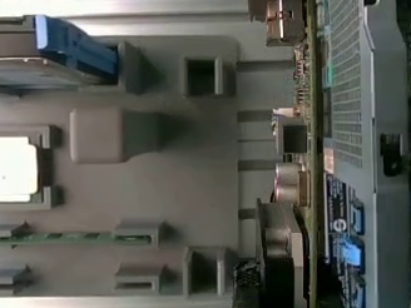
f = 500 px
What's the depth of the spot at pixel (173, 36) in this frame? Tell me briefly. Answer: It's roughly 15.6 inches from the lens.
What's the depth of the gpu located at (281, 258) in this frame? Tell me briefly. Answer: It's roughly 5.2 inches from the lens.
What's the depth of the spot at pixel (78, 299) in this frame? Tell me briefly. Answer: It's roughly 16.6 inches from the lens.
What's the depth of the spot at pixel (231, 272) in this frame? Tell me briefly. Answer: It's roughly 15.2 inches from the lens.
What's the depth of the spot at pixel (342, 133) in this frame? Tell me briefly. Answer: It's roughly 12.1 inches from the lens.
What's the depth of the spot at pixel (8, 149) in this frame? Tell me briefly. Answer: It's roughly 15.6 inches from the lens.
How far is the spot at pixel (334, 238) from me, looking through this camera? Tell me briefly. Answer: It's roughly 15.1 inches from the lens.
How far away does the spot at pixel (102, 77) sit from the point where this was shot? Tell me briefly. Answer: 13.5 inches, roughly.
